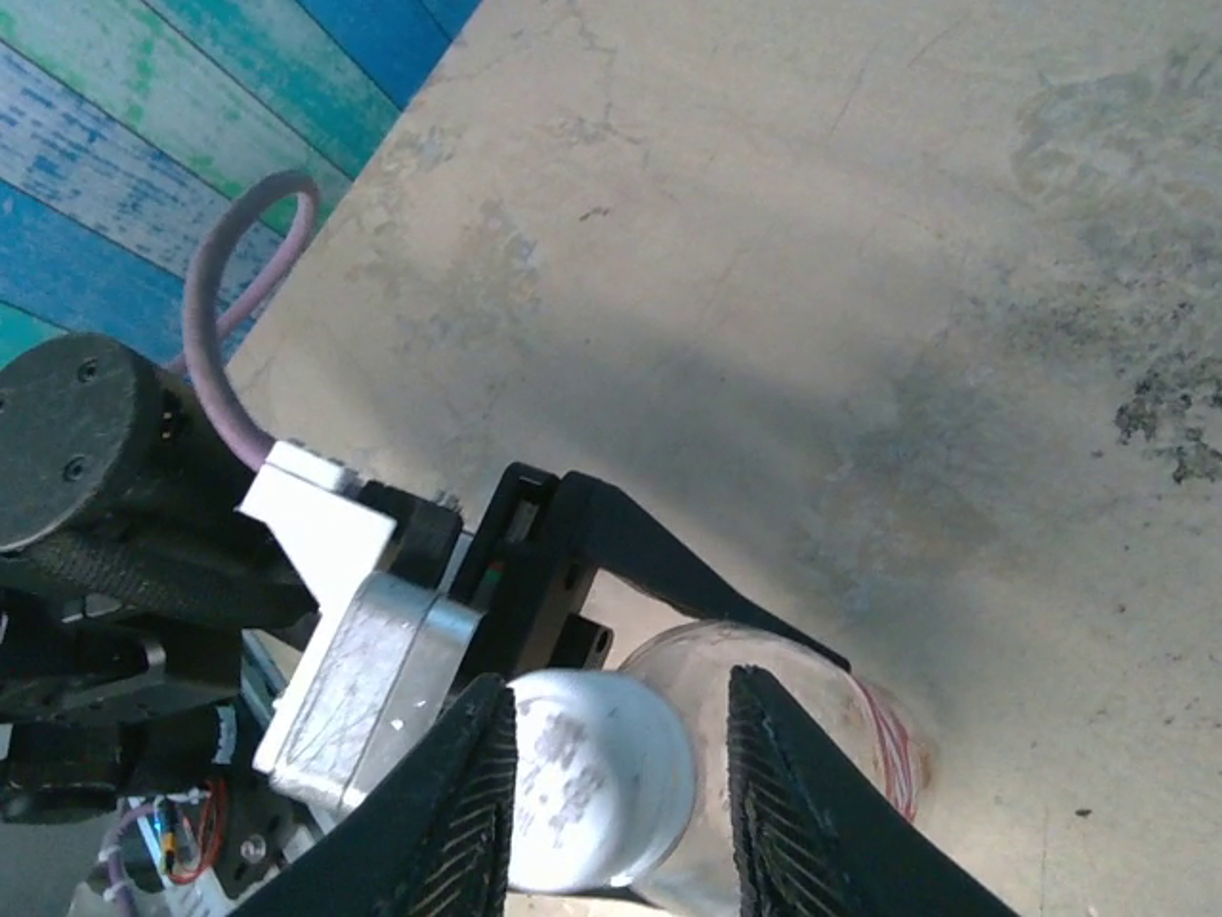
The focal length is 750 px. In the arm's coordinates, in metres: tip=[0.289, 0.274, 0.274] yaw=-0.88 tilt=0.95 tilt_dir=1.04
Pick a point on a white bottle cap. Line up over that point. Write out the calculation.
White bottle cap: pixel (583, 776)
Where the gripper would land: (677, 716)
Error right in the picture ≈ -0.011 m
Error up in the picture ≈ -0.008 m
Picture right, in the arm's axes = (cos(yaw), sin(yaw)) = (cos(-0.88), sin(-0.88)) = (0.637, -0.771)
Picture up, in the arm's axes = (-sin(yaw), cos(yaw)) = (0.771, 0.637)
Move = error right × picture right + error up × picture up = -0.011 × (0.637, -0.771) + (-0.008) × (0.771, 0.637) = (-0.013, 0.003) m
Target = tip + move = (0.289, 0.274) + (-0.013, 0.003) = (0.276, 0.277) m
Distance to move = √((-0.013)² + 0.003²) = 0.013 m
Already lined up (within 0.02 m)? 0.013 < 0.02, so yes
